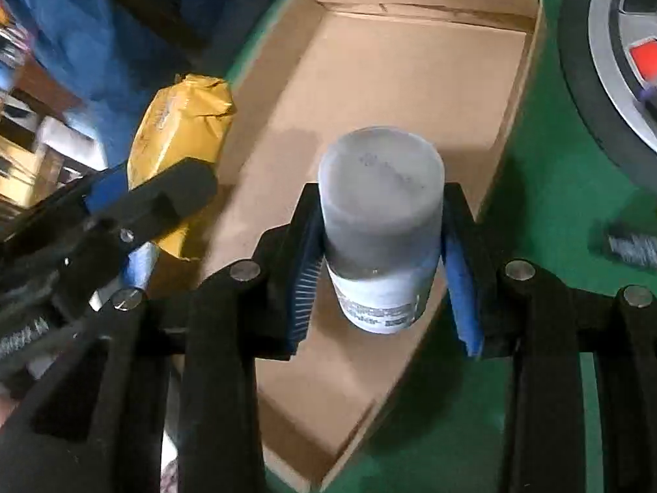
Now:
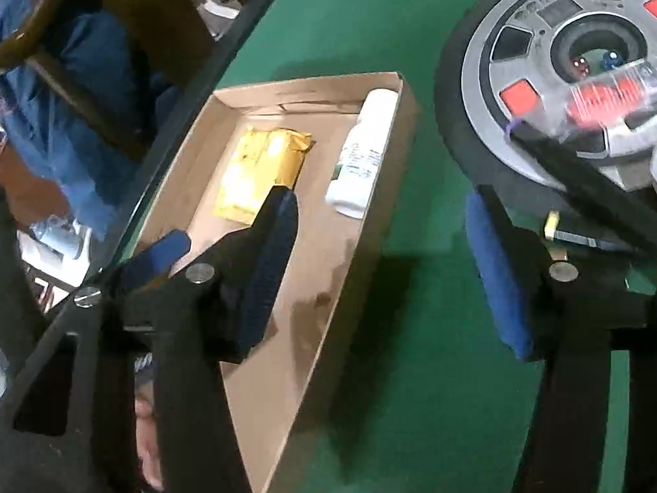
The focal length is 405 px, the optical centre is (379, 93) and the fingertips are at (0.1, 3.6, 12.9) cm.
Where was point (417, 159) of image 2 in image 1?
[535, 97]
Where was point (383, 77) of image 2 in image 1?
out of view
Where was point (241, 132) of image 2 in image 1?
[327, 30]
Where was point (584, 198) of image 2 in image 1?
out of view
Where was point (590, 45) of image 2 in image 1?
out of view
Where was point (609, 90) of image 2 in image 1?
out of view
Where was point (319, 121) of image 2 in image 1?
[425, 28]
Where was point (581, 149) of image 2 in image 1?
out of view
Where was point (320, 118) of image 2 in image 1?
[427, 24]
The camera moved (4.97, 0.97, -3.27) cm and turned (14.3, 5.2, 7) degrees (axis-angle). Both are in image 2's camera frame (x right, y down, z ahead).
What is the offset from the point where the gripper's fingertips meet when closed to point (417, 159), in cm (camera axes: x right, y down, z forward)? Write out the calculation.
Match in image 1: (535, 97)
Lens distortion: too large to triangulate
Depth ~ 25.4 cm
Right of the camera = (x - centre x) * depth / focal length = (417 - 379) * 25.4 / 405 = 2.4 cm
Down from the camera = (y - centre y) * depth / focal length = (159 - 93) * 25.4 / 405 = 4.1 cm
From the fingertips = (right, down, depth) - fingertips = (2.4, 4.1, 25.4) - (0.1, 3.6, 12.9) = (2.3, 0.5, 12.5) cm
Is that point where the fingertips would close? no
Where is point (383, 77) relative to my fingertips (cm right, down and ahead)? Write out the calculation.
Match in image 1: out of view, so can't triangulate
Depth ~ 25.8 cm
Right of the camera = (x - centre x) * depth / focal length = (383 - 379) * 25.8 / 405 = 0.3 cm
Down from the camera = (y - centre y) * depth / focal length = (77 - 93) * 25.8 / 405 = -1.0 cm
From the fingertips = (right, down, depth) - fingertips = (0.3, -1.0, 25.8) - (0.1, 3.6, 12.9) = (0.2, -4.6, 12.9) cm
Is that point where the fingertips would close? no
